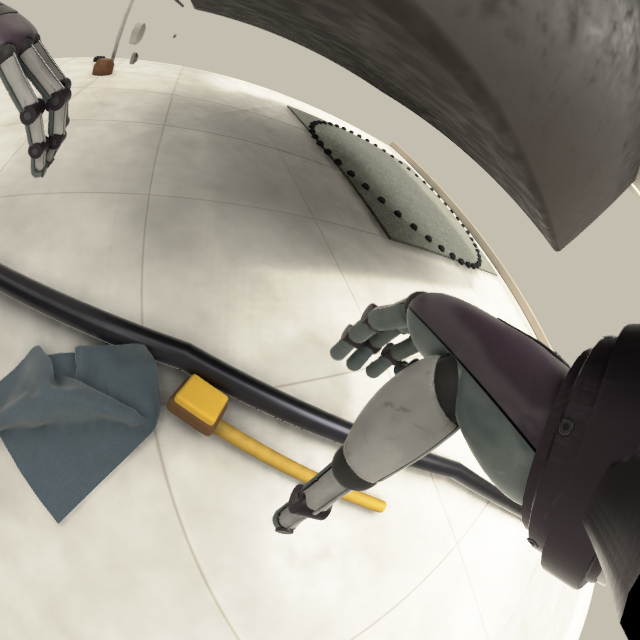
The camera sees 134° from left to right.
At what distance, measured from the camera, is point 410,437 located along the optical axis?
0.078 m

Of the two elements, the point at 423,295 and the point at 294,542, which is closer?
the point at 423,295

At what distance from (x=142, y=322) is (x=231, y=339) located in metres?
0.128

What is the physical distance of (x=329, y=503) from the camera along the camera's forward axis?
0.340 ft

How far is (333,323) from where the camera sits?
1.623 feet

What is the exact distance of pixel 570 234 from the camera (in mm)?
514

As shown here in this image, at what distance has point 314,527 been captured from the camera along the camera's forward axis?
0.910 feet

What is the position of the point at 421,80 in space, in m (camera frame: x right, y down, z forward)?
(0.124, -0.294, 0.229)

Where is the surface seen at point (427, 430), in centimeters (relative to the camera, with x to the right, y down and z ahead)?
(3.3, 3.4, 7.5)

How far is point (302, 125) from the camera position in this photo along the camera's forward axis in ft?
3.918

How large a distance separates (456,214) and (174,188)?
1.921m

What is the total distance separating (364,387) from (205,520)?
31.9 cm

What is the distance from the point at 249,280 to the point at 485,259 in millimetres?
1706

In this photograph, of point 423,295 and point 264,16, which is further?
point 264,16

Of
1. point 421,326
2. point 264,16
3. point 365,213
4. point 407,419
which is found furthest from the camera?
point 365,213

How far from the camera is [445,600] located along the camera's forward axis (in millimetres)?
265

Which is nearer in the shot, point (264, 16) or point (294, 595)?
point (294, 595)

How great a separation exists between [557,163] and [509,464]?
43.3 cm

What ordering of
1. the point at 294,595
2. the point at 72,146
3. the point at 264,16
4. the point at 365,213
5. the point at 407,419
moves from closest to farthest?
the point at 407,419
the point at 294,595
the point at 264,16
the point at 72,146
the point at 365,213

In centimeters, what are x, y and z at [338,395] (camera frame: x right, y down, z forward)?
(2.9, 11.7, 41.4)

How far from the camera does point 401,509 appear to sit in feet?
1.143

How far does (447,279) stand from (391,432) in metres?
1.000

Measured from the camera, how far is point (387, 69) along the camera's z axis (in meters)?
0.304
